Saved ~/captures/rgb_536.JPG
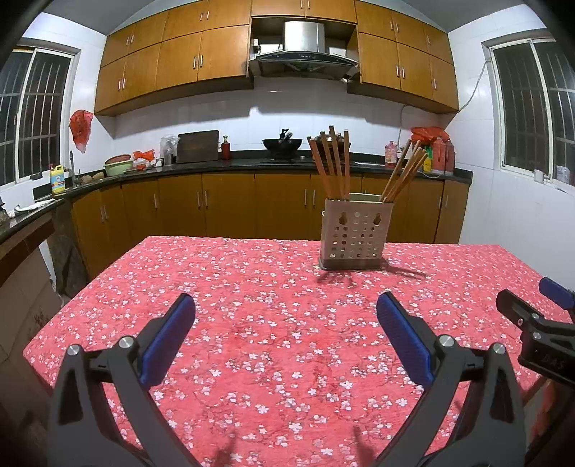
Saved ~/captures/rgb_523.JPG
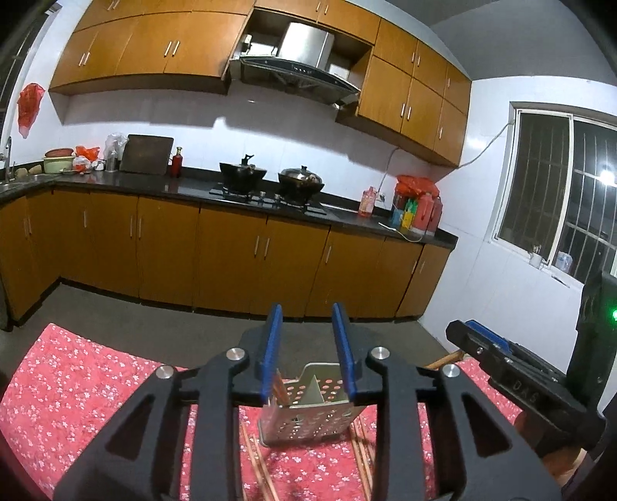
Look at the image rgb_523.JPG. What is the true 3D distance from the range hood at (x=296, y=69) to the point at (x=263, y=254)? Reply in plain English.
Around 114.7cm, point to point.

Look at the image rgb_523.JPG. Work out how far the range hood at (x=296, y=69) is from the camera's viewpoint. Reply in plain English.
Roughly 110.8cm from the viewpoint.

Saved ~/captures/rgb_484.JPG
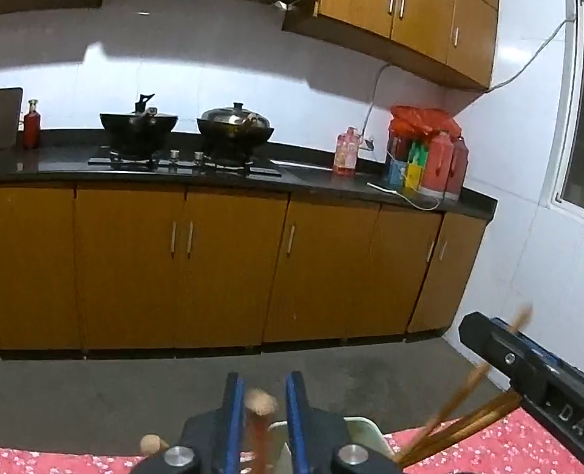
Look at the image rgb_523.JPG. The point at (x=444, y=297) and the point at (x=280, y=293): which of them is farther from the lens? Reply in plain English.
The point at (x=444, y=297) is more distant.

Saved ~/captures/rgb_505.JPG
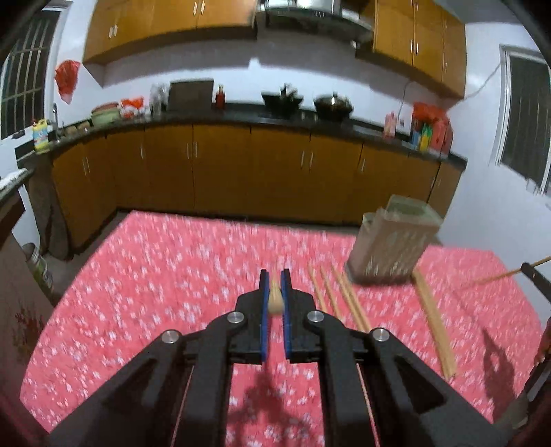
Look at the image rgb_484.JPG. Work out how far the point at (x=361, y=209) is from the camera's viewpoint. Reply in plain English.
I'd estimate 150.8cm.

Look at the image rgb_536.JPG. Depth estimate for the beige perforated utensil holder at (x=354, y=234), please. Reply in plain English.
The beige perforated utensil holder at (x=354, y=234) sits about 40.4cm away.

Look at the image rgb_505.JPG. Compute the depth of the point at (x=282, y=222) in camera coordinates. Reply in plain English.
About 161.5cm.

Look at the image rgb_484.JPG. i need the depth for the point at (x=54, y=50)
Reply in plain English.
I'd say 130.4cm.

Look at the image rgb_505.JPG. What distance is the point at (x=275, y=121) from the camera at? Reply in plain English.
120.8cm.

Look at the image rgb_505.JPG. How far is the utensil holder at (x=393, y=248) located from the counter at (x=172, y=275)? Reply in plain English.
Around 35.0cm, point to point.

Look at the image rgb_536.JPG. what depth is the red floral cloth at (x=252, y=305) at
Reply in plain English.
Approximately 32.3cm.

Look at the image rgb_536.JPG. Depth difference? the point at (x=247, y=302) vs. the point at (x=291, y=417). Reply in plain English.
Roughly 17.2cm.

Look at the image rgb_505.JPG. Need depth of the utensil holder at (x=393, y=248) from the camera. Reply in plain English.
Estimated at 29.0cm.

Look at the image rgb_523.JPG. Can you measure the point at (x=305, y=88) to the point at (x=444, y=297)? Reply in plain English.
~200.0cm

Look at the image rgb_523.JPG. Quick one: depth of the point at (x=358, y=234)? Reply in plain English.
The point at (x=358, y=234) sits about 147.1cm away.

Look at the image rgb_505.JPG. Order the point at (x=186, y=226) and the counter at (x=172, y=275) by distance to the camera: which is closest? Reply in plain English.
The counter at (x=172, y=275) is closest.

